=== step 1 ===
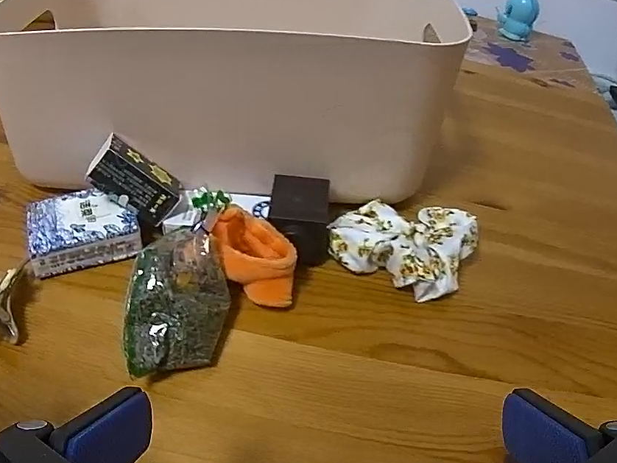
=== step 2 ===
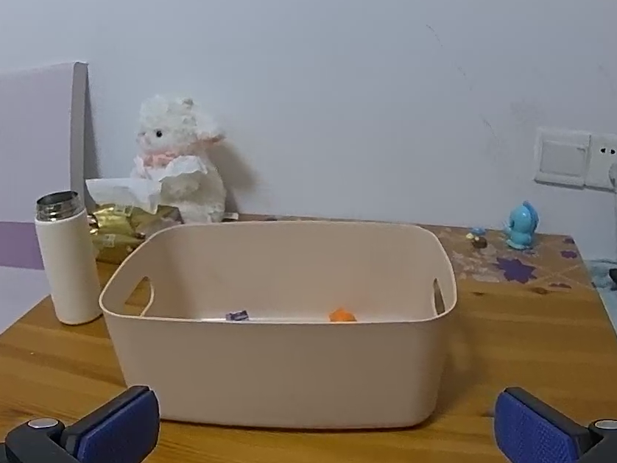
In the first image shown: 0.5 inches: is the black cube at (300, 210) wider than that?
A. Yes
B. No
A
